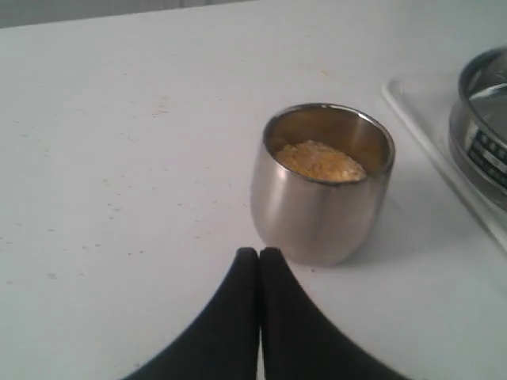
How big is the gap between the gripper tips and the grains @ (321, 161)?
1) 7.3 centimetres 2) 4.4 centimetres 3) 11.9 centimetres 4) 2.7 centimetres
3)
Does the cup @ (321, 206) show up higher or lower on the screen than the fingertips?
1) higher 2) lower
1)
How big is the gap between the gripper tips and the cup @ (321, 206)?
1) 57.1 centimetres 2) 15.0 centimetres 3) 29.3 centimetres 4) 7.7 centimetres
4)
